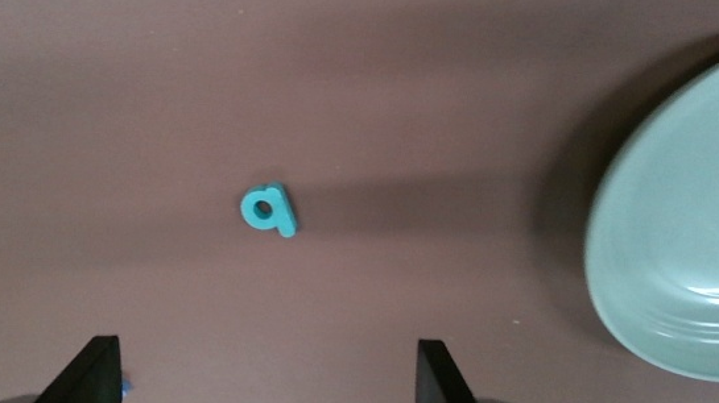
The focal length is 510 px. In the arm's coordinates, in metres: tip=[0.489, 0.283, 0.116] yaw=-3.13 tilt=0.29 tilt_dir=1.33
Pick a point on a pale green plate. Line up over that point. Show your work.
Pale green plate: at (656, 228)
Spot straight below the gripper: (301, 187)
Error right in the image ≈ 0.186 m
Error up in the image ≈ -0.015 m
Image right, in the arm's axes = (cos(yaw), sin(yaw)) = (cos(-3.13), sin(-3.13)) = (-1.000, -0.012)
Image up, in the arm's axes = (-sin(yaw), cos(yaw)) = (0.012, -1.000)
Move = error right * image right + error up * image up = 0.186 * (-1.000, -0.012) + (-0.015) * (0.012, -1.000) = (-0.186, 0.013) m
New position = tip + move = (0.489, 0.283) + (-0.186, 0.013) = (0.303, 0.296) m
Distance to move = sqrt((-0.186)^2 + 0.013^2) = 0.186 m
Lined up before the move (within 0.02 m)? 0.186 >= 0.02, so no
